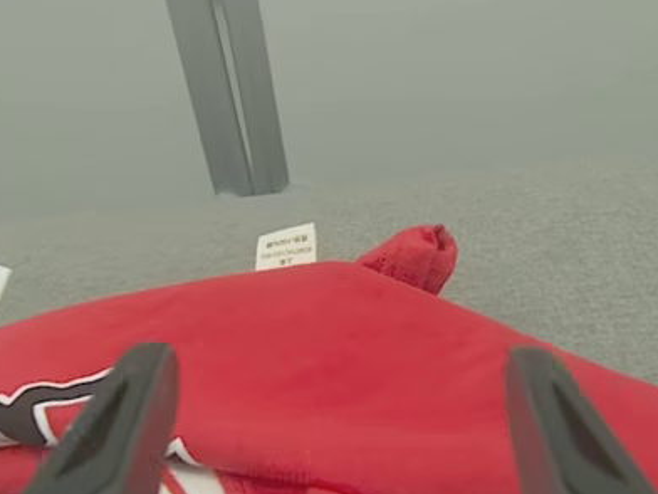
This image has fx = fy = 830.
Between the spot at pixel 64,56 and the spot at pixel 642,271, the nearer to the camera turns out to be the spot at pixel 642,271.
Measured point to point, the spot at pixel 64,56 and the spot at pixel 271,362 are fifty-nine centimetres apart.
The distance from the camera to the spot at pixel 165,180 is eighty centimetres.
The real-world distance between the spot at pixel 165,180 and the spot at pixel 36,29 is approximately seventeen centimetres.
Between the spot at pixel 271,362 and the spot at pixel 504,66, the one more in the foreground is the spot at pixel 271,362.
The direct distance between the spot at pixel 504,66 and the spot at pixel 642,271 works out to forty-two centimetres.
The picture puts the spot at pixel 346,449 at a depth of twenty-one centimetres.
